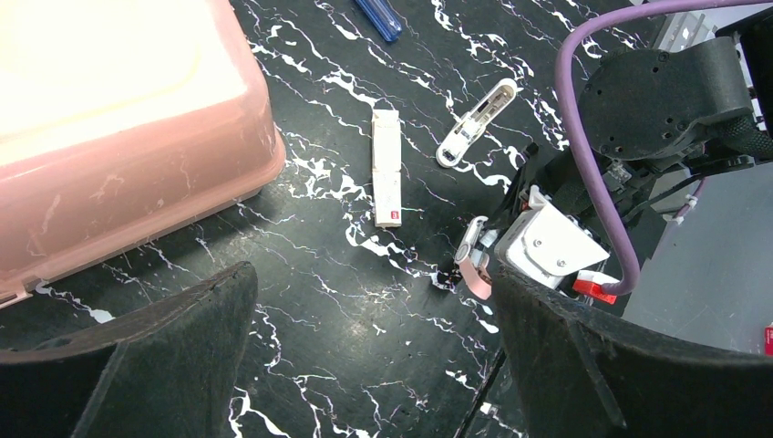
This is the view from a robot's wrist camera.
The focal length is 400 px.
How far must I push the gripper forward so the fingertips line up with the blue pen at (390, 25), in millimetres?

About 368 mm along the axis.

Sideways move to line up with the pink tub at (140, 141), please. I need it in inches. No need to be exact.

From here, 4 in to the left.

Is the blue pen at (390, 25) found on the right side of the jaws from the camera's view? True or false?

true

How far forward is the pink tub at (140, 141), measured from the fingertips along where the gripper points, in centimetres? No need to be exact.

Approximately 6 cm.

